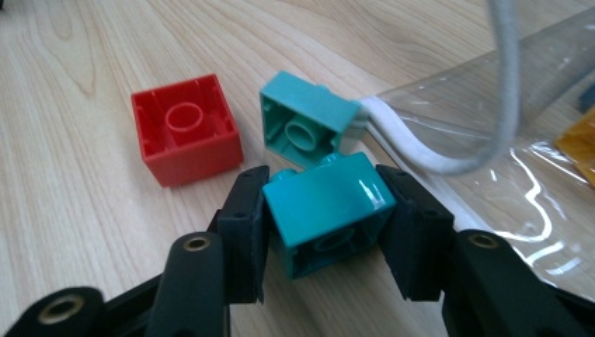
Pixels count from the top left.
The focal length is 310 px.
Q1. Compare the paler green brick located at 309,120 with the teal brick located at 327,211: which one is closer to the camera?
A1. The teal brick.

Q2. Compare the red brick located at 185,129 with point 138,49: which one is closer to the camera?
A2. The red brick located at 185,129.

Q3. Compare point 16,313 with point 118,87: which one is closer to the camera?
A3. Point 16,313.

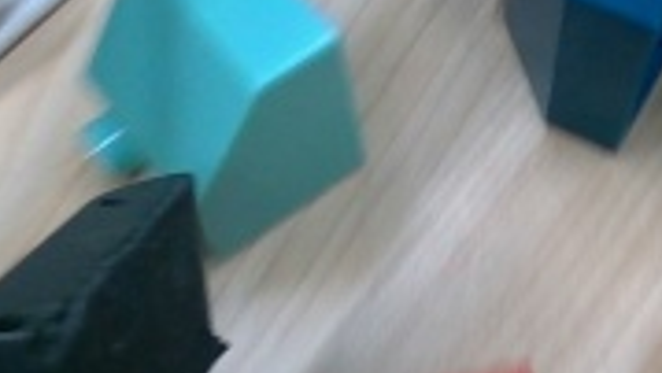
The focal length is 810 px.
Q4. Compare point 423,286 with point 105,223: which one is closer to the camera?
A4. Point 105,223.

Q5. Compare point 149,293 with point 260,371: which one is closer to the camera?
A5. Point 149,293.

